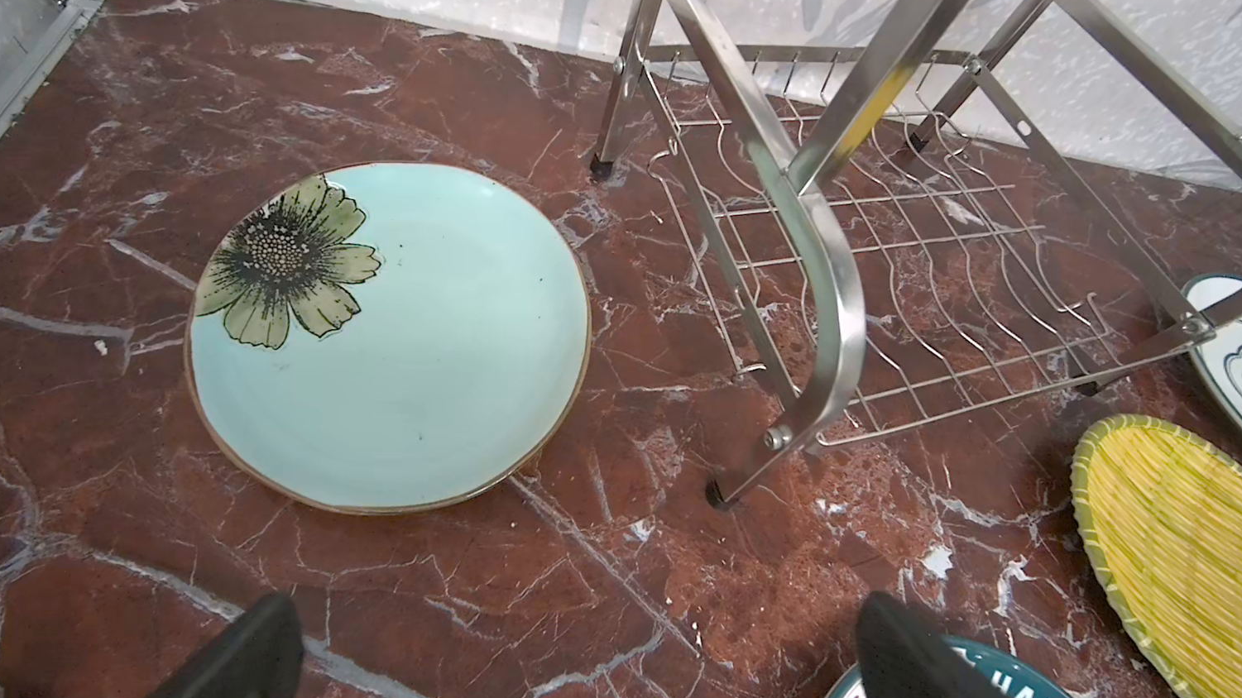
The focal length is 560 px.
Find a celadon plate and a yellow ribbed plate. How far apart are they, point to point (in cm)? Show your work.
Celadon plate: pixel (386, 341), depth: about 29.9 cm
Yellow ribbed plate: pixel (1213, 572), depth: about 34.4 cm
Gap across the image: about 51.4 cm
Depth gap = 34.4 - 29.9 = 4.5 cm
Total distance = sqrt(gap across the image^2 + depth gap^2) = sqrt(51.4^2 + 4.5^2) = 51.6 cm
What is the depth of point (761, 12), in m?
0.487
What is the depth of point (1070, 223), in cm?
51.0
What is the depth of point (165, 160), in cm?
33.7
